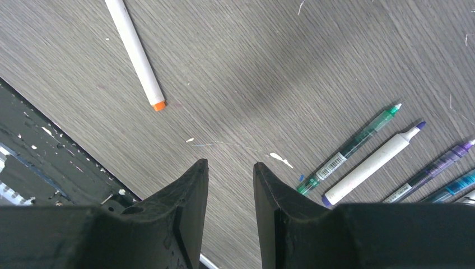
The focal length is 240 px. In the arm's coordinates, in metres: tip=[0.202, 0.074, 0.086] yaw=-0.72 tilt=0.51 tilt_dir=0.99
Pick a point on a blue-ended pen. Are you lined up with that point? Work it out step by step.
Blue-ended pen: at (457, 186)
Where the gripper would land: (237, 125)
Error right in the image ≈ 0.203 m
Error up in the image ≈ -0.049 m
Image right, in the arm's axes = (cos(yaw), sin(yaw)) = (cos(-0.72), sin(-0.72)) = (0.752, -0.659)
Image up, in the arm's axes = (-sin(yaw), cos(yaw)) = (0.659, 0.752)
Move = error right * image right + error up * image up = 0.203 * (0.752, -0.659) + (-0.049) * (0.659, 0.752) = (0.120, -0.171) m
New position = tip + move = (0.202, 0.074) + (0.120, -0.171) = (0.322, -0.097) m
Length of the move = sqrt(0.120^2 + (-0.171)^2) = 0.209 m
Lined up (within 0.02 m)? 0.209 >= 0.02, so no
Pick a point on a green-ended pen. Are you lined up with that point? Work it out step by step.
Green-ended pen: at (375, 126)
Where the gripper would land: (237, 125)
Error right in the image ≈ 0.117 m
Error up in the image ≈ 0.006 m
Image right, in the arm's axes = (cos(yaw), sin(yaw)) = (cos(-0.72), sin(-0.72)) = (0.752, -0.659)
Image up, in the arm's axes = (-sin(yaw), cos(yaw)) = (0.659, 0.752)
Move = error right * image right + error up * image up = 0.117 * (0.752, -0.659) + 0.006 * (0.659, 0.752) = (0.092, -0.073) m
New position = tip + move = (0.202, 0.074) + (0.092, -0.073) = (0.294, 0.001) m
Length of the move = sqrt(0.092^2 + (-0.073)^2) = 0.117 m
Lined up (within 0.02 m)? 0.117 >= 0.02, so no
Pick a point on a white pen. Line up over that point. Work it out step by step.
White pen: at (388, 151)
Where the gripper would land: (237, 125)
Error right in the image ≈ 0.132 m
Error up in the image ≈ -0.016 m
Image right, in the arm's axes = (cos(yaw), sin(yaw)) = (cos(-0.72), sin(-0.72)) = (0.752, -0.659)
Image up, in the arm's axes = (-sin(yaw), cos(yaw)) = (0.659, 0.752)
Move = error right * image right + error up * image up = 0.132 * (0.752, -0.659) + (-0.016) * (0.659, 0.752) = (0.089, -0.099) m
New position = tip + move = (0.202, 0.074) + (0.089, -0.099) = (0.291, -0.025) m
Length of the move = sqrt(0.089^2 + (-0.099)^2) = 0.133 m
Lined up already (within 0.02 m)? 0.133 >= 0.02, so no
